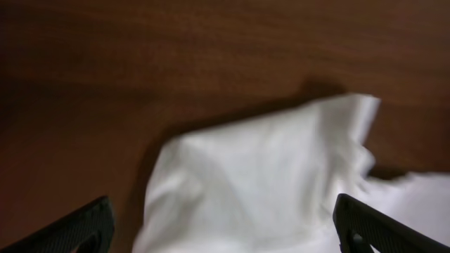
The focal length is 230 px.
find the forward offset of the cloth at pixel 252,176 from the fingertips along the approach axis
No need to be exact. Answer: Approx. 8 cm.
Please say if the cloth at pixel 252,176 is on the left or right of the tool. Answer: Right.
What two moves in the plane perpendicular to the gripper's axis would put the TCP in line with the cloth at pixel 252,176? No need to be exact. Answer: Right 2 cm and down 4 cm.
